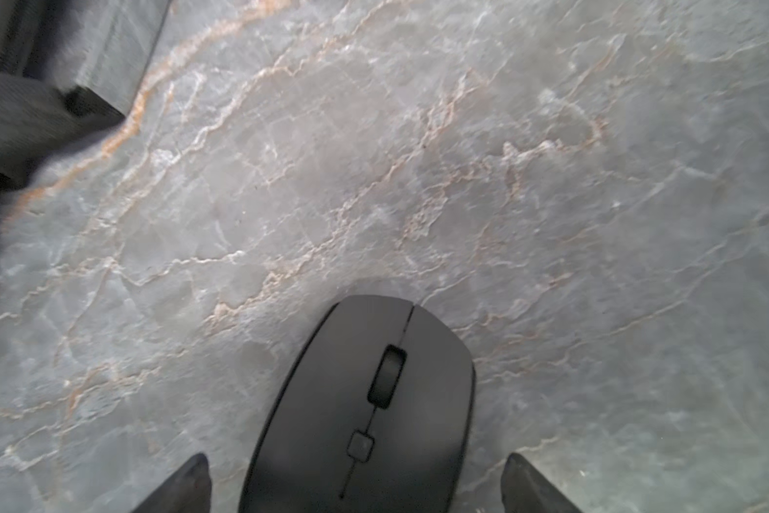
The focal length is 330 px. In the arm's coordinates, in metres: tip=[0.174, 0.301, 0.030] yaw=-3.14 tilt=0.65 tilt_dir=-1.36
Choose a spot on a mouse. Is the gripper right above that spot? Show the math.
Mouse: at (359, 448)
Going straight down, the gripper lands at: (352, 477)
Offset right in the image ≈ 0.003 m
Offset up in the image ≈ 0.009 m
Image right, in the arm's axes = (cos(yaw), sin(yaw)) = (cos(-3.14), sin(-3.14)) = (-1.000, -0.002)
Image up, in the arm's axes = (-sin(yaw), cos(yaw)) = (0.002, -1.000)
Move = offset right · image right + offset up · image up = 0.003 · (-1.000, -0.002) + 0.009 · (0.002, -1.000) = (-0.003, -0.009) m
New position = tip + move = (0.174, 0.301) + (-0.003, -0.009) = (0.171, 0.292) m
Distance to move = √((-0.003)² + (-0.009)²) = 0.009 m
Lined up (within 0.02 m)? 0.009 < 0.02, so yes
